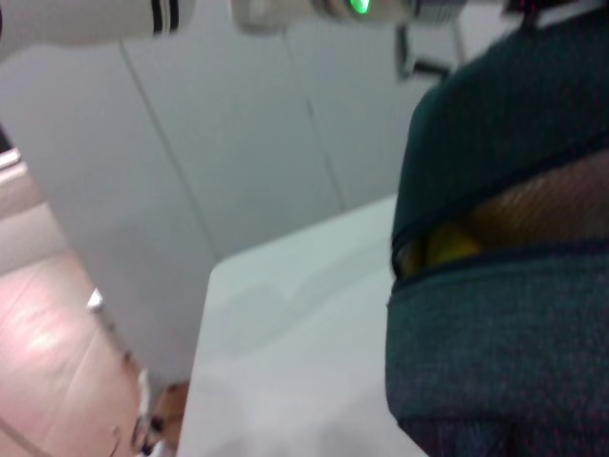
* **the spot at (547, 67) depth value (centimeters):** 20.4
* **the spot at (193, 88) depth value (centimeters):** 118.5
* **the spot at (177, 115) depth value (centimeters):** 121.6
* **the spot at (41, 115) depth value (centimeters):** 124.0
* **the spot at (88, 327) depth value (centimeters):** 215.5
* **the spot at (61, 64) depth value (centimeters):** 118.3
